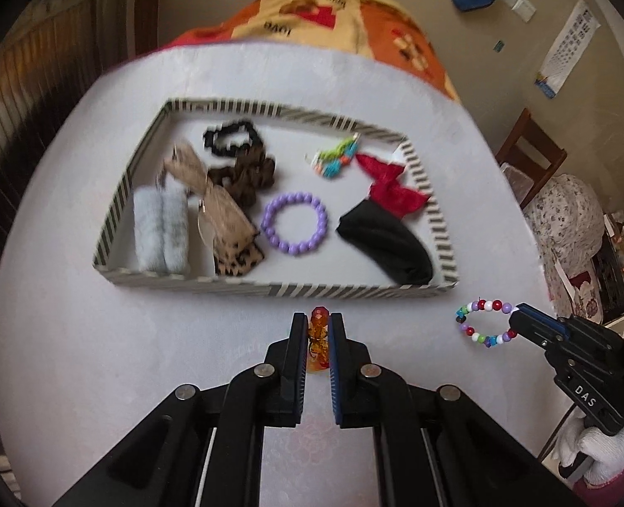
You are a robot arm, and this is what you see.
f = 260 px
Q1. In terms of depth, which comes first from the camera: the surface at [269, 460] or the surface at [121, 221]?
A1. The surface at [269, 460].

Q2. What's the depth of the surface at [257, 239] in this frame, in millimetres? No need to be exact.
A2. 230 millimeters.

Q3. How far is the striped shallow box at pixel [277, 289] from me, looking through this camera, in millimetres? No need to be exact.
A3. 188 millimeters.

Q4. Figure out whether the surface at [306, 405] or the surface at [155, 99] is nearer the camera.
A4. The surface at [306, 405].

